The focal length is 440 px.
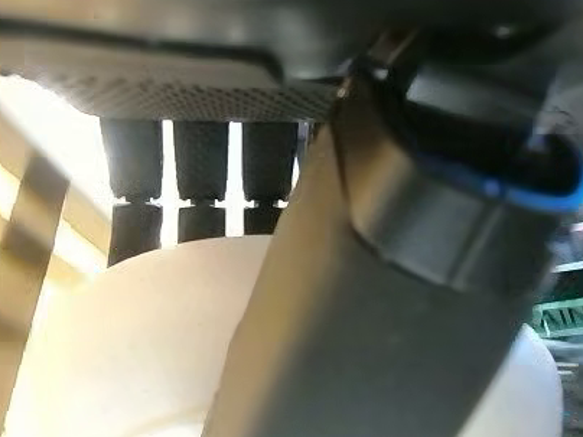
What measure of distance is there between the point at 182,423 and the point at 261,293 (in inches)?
2.24

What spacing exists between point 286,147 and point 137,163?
4.5cm

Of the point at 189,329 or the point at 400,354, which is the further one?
the point at 189,329

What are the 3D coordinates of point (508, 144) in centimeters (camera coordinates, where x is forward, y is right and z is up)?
(6.1, 2.9, 1.0)

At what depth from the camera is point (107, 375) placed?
11.2 cm

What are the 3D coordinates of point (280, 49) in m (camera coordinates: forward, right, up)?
(0.067, -0.002, 0.025)

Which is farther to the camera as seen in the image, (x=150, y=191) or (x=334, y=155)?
(x=150, y=191)

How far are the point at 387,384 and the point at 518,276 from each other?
0.079 ft

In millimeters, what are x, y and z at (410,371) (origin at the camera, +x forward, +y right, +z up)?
(65, 18, -23)

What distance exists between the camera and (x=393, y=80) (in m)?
0.06

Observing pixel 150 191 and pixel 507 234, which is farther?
pixel 150 191

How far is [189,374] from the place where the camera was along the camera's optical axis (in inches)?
4.18

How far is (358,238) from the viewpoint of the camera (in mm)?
58

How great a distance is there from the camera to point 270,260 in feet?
0.24

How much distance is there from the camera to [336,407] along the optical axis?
0.225ft

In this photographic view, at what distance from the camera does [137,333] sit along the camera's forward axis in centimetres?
11.0

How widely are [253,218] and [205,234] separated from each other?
0.052ft

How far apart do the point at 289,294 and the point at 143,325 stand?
6.0 centimetres

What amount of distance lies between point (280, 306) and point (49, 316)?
8.9cm

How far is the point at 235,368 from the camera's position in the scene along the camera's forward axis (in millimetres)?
79

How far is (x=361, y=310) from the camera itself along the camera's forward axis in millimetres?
62
